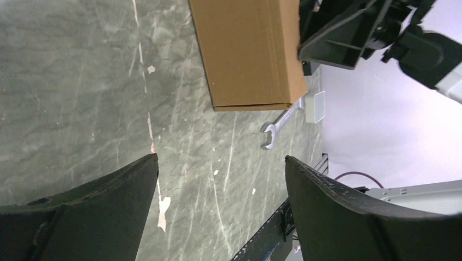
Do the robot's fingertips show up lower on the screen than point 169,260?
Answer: No
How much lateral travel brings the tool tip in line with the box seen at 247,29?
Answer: Right: 2.1 centimeters
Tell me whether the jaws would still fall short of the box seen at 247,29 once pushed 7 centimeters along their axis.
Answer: Yes
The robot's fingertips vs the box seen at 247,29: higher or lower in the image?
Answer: Lower
